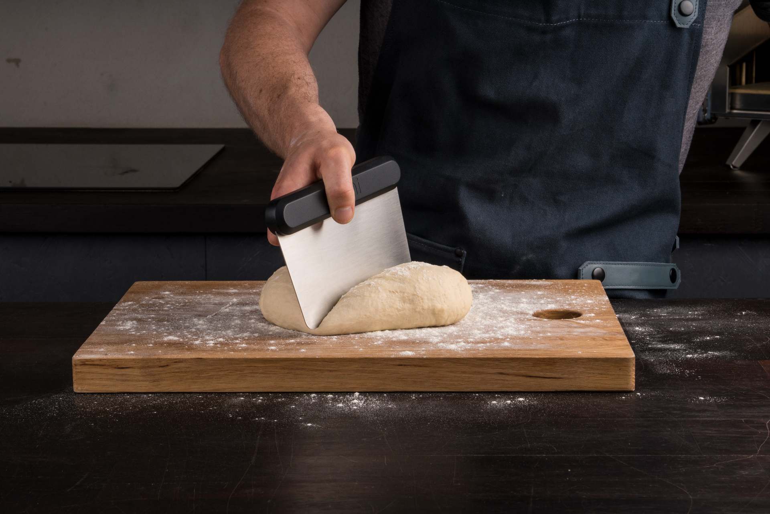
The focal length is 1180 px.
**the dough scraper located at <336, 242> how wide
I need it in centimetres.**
about 15.0 cm

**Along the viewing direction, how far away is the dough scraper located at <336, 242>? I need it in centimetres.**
about 112.2 cm

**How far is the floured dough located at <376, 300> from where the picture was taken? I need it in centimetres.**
about 109.2 cm

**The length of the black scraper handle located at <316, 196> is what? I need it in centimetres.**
about 12.8 cm

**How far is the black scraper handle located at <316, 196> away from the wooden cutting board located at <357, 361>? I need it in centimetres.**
about 15.7 cm

